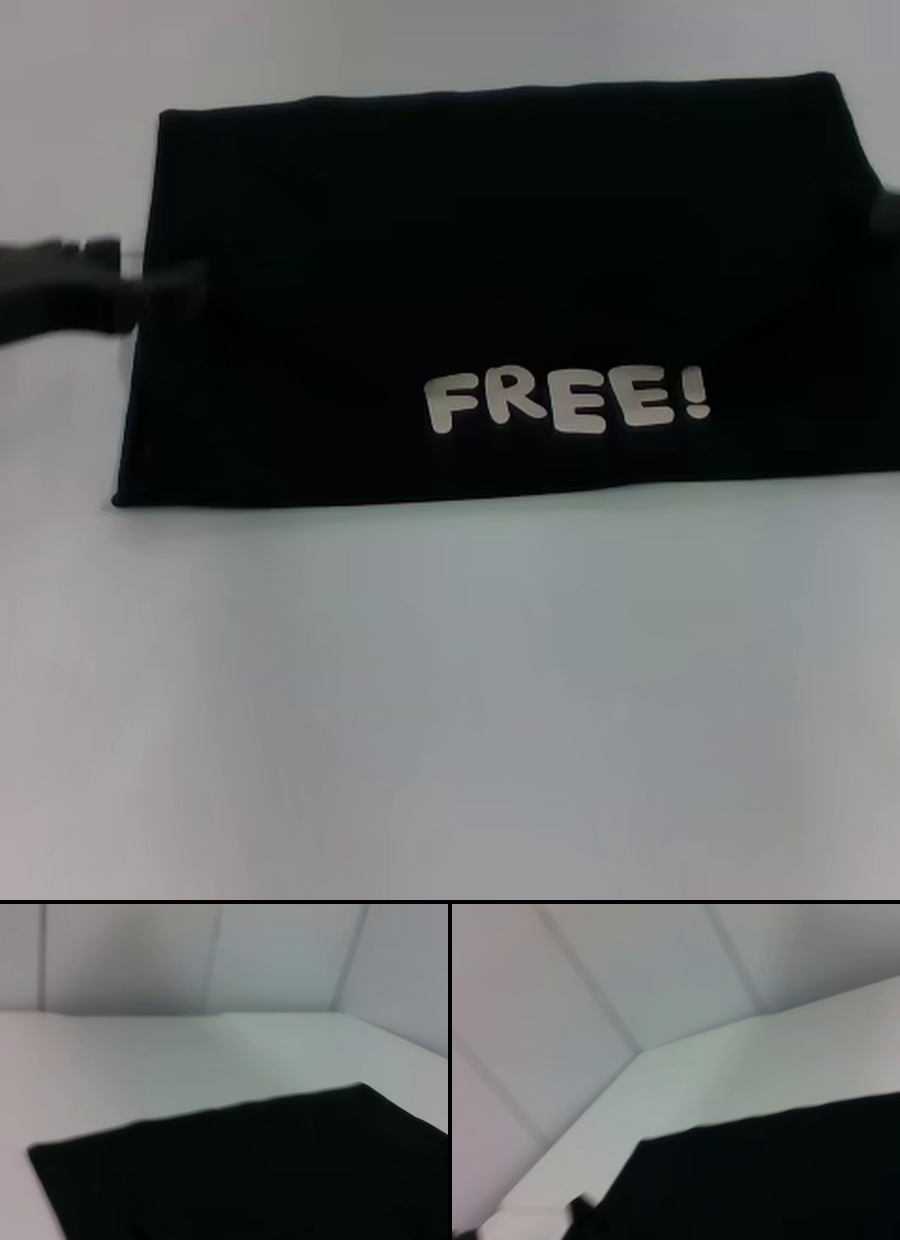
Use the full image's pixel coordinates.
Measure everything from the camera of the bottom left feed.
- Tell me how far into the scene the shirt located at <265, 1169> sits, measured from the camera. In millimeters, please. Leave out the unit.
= 456
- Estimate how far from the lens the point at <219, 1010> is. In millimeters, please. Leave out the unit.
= 975
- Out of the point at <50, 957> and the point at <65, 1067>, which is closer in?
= point at <65, 1067>
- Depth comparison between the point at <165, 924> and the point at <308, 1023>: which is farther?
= point at <308, 1023>
